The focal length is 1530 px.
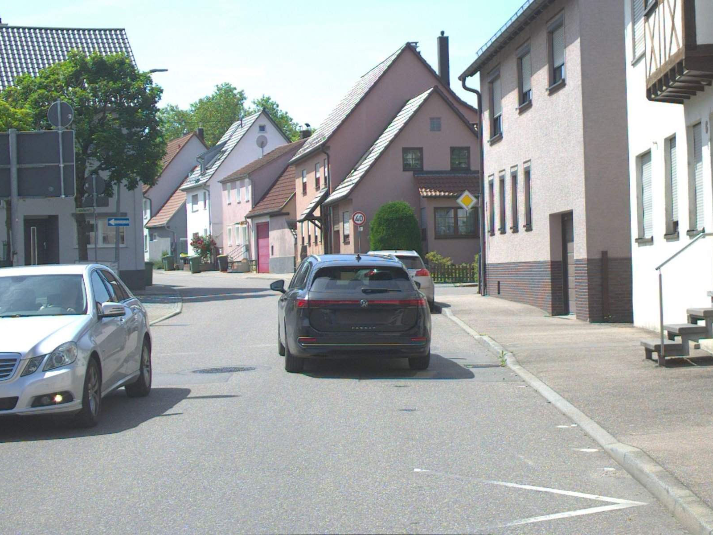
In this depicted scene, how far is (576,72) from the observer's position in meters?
32.3

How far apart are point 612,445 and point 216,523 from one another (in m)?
4.25

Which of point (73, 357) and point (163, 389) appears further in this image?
point (163, 389)

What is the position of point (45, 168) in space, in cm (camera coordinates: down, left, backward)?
(-223, 703, -3457)

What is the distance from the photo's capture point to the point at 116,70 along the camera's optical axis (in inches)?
2026

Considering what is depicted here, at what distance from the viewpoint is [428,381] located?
57.9ft

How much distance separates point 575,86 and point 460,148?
35.2 meters

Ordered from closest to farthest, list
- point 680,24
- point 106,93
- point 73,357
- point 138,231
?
point 73,357
point 680,24
point 106,93
point 138,231

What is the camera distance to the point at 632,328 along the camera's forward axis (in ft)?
82.0

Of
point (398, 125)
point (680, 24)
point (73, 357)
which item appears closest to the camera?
point (73, 357)

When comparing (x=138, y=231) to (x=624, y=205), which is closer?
(x=624, y=205)

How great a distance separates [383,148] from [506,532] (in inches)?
2460

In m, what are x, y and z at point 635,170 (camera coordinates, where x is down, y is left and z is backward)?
(-1.84, -5.30, -28.98)

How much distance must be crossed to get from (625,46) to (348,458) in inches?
762

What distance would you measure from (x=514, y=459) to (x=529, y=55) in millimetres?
26078

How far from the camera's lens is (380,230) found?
214 feet

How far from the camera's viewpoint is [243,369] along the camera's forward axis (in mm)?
19925

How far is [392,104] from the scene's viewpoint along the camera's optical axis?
70660 mm

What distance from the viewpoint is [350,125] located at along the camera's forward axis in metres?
70.1

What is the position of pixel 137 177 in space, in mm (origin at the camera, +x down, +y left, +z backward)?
(-3003, 7391, -51460)

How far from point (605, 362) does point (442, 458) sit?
26.5ft

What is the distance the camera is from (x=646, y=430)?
1228 centimetres

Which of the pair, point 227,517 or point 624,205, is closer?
point 227,517
